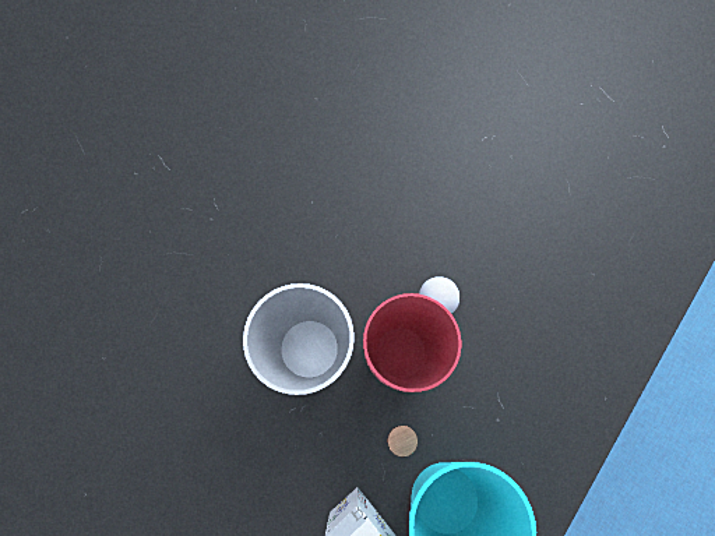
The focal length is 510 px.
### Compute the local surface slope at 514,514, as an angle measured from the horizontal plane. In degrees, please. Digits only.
83

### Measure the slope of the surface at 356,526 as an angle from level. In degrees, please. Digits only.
0

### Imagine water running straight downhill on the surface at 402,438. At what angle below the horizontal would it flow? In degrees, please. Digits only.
0

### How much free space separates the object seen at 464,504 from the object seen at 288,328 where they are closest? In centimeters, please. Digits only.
9

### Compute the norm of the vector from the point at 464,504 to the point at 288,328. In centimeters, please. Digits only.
21

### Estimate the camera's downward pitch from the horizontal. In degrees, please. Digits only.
76

